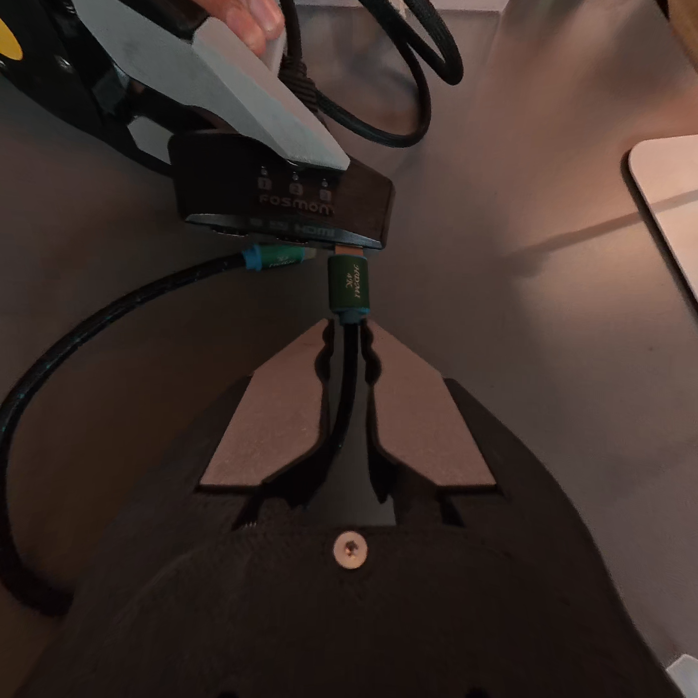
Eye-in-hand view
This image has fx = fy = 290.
**Estimate how far from the lens the black HDMI switch seen at (355,204) is. Round it.**
0.13 m

**What distance is point (286,132) from the camera at? Round it.**
0.12 m

**the camera and point (508,249) more than 0.3 m apart?**
no

**Compute the depth of point (653,581) in camera coordinates. Round it.**
0.16 m

**From the camera, how far is point (110,11)? Round it.**
0.10 m

**Given point (468,110) and point (682,78), return the one closer to the camera.**
point (468,110)

